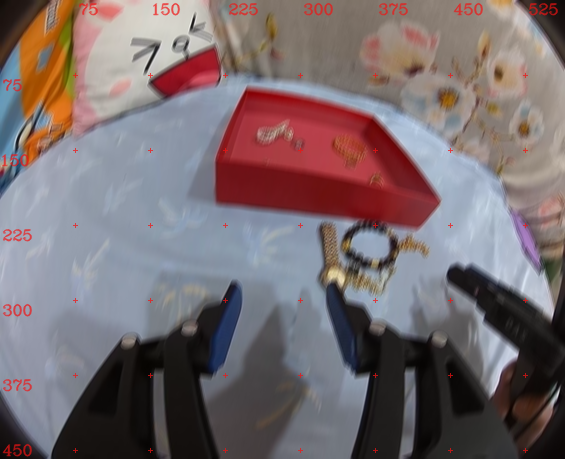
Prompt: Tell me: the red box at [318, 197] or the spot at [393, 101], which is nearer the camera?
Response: red box at [318, 197]

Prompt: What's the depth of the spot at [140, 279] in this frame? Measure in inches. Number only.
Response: 5.2

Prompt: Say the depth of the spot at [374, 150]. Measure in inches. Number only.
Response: 13.7

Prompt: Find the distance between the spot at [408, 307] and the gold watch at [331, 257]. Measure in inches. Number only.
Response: 3.5

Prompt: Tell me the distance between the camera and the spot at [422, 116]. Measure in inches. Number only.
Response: 17.6

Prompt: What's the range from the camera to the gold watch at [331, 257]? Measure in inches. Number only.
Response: 7.1

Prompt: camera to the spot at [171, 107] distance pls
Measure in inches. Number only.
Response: 12.7

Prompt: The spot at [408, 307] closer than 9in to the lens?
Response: yes

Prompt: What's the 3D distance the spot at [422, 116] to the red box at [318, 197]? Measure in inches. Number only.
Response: 20.4

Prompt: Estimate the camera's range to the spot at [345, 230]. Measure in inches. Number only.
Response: 8.2

